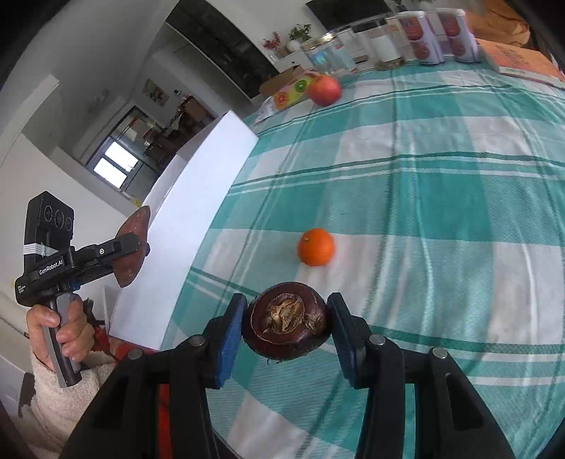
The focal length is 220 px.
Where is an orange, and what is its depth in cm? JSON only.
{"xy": [316, 247], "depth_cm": 18.4}
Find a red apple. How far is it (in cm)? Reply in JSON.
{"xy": [324, 90], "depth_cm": 32.6}
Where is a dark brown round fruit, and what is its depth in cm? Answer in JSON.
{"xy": [287, 322], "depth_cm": 9.7}
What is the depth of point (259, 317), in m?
0.10
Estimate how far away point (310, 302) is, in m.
0.10
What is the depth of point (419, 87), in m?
0.23
